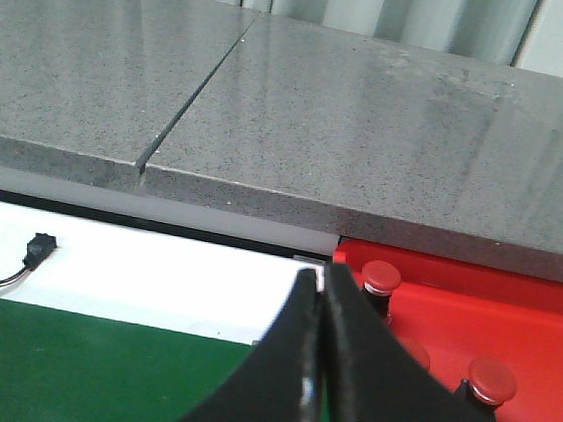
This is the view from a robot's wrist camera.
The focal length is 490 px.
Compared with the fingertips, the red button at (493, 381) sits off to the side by 133 millimeters to the right.
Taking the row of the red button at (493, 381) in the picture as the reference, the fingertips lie above it.
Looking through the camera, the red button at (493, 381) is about 393 millimeters away.
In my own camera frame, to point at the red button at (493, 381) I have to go down.
